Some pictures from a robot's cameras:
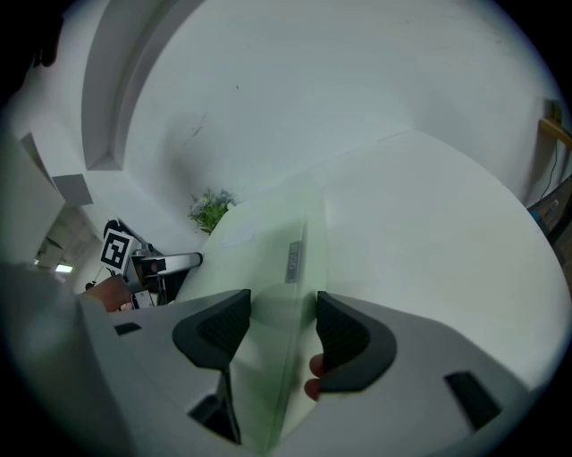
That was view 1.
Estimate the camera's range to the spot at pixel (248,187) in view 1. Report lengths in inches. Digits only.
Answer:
17.5
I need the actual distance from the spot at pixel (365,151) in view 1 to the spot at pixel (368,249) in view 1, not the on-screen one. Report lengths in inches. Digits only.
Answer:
10.0
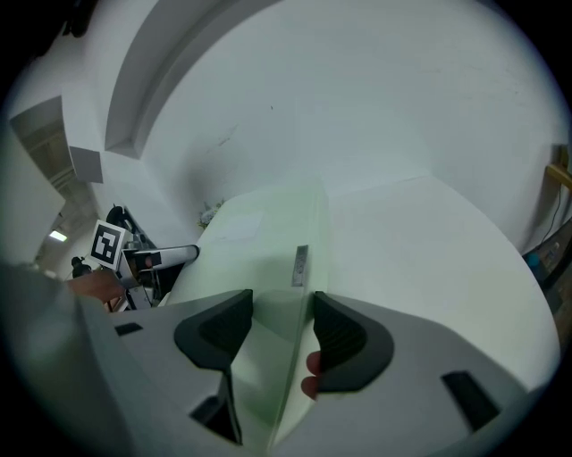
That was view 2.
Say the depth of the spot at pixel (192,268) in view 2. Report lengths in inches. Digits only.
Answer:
6.4
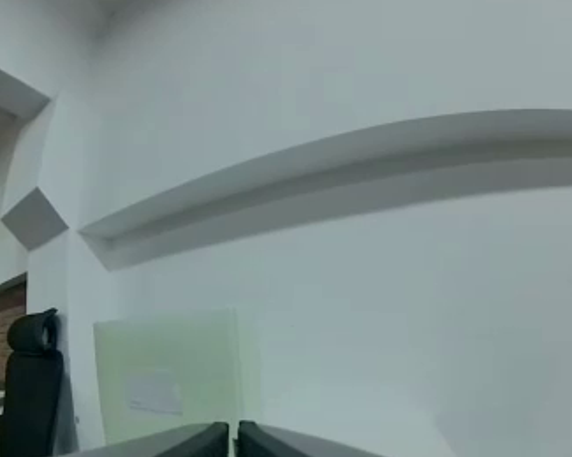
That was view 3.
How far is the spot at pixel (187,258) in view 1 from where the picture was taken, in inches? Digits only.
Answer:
7.5
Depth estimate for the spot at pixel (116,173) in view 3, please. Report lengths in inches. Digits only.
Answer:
33.8
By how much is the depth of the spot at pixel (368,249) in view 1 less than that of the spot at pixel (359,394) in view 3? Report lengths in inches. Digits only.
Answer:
17.4
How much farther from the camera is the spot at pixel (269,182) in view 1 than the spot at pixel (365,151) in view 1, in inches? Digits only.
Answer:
5.6
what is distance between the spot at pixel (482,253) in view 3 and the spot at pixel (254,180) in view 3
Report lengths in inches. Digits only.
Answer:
26.3
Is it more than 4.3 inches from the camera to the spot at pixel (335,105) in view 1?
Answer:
yes
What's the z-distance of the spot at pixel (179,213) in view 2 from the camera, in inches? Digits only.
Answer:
24.6
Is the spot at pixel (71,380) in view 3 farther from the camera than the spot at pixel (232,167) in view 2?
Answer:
yes
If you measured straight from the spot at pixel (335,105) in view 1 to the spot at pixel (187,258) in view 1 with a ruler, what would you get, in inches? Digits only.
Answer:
17.1
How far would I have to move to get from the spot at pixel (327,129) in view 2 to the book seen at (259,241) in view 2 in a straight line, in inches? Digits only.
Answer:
11.9
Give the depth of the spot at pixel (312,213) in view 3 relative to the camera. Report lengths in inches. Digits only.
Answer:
31.3
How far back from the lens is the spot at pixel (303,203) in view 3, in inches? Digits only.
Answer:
32.0
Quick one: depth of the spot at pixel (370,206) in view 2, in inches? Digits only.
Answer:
11.1
